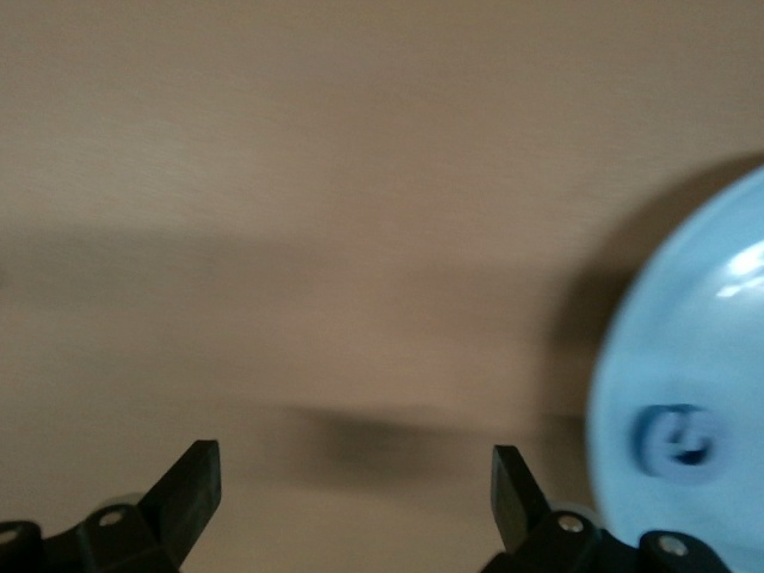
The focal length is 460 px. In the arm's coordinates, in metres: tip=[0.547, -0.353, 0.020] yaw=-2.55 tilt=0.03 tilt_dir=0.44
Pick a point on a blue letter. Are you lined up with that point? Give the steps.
Blue letter: pixel (681, 441)
Where the gripper would land: (362, 438)
Error right in the image ≈ 0.122 m
Error up in the image ≈ 0.002 m
Image right, in the arm's axes = (cos(yaw), sin(yaw)) = (cos(-2.55), sin(-2.55)) = (-0.830, -0.558)
Image up, in the arm's axes = (-sin(yaw), cos(yaw)) = (0.558, -0.830)
Move = error right * image right + error up * image up = 0.122 * (-0.830, -0.558) + 0.002 * (0.558, -0.830) = (-0.100, -0.070) m
New position = tip + move = (0.547, -0.353) + (-0.100, -0.070) = (0.447, -0.423) m
Distance to move = sqrt((-0.100)^2 + (-0.070)^2) = 0.122 m
Lined up (within 0.02 m)? 0.122 >= 0.02, so no
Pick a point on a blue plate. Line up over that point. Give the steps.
Blue plate: pixel (700, 346)
Where the gripper would land: (362, 438)
Error right in the image ≈ 0.131 m
Error up in the image ≈ 0.037 m
Image right, in the arm's axes = (cos(yaw), sin(yaw)) = (cos(-2.55), sin(-2.55)) = (-0.830, -0.558)
Image up, in the arm's axes = (-sin(yaw), cos(yaw)) = (0.558, -0.830)
Move = error right * image right + error up * image up = 0.131 * (-0.830, -0.558) + 0.037 * (0.558, -0.830) = (-0.088, -0.104) m
New position = tip + move = (0.547, -0.353) + (-0.088, -0.104) = (0.459, -0.457) m
Distance to move = sqrt((-0.088)^2 + (-0.104)^2) = 0.136 m
Lined up already (within 0.02 m)? 0.136 >= 0.02, so no
